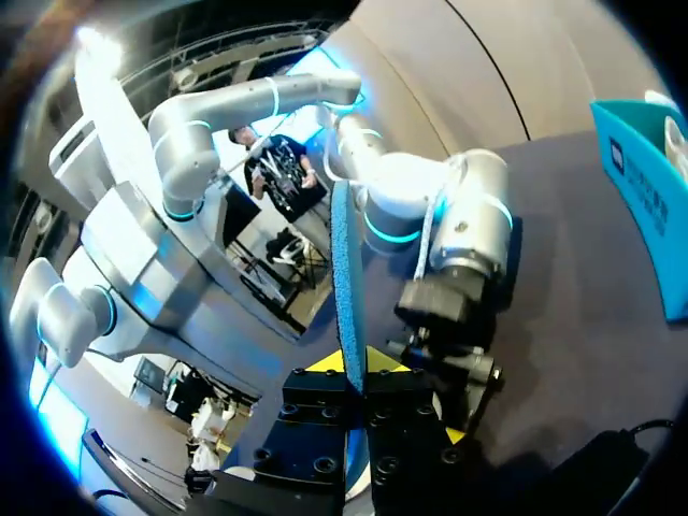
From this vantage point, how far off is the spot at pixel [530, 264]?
about 0.25 m
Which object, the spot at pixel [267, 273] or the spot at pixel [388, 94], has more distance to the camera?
the spot at pixel [267, 273]
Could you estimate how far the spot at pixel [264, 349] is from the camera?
about 0.68 m
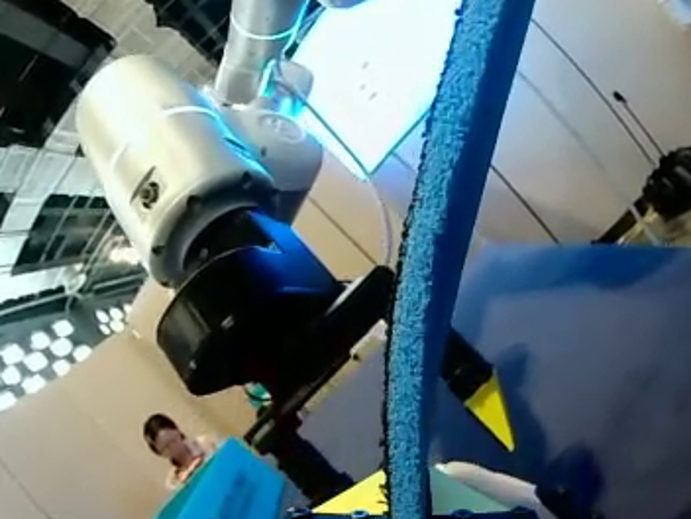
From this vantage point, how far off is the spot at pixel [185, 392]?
about 2.68 m
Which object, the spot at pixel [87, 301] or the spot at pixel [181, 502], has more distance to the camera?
the spot at pixel [87, 301]
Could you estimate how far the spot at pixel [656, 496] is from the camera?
about 0.15 m
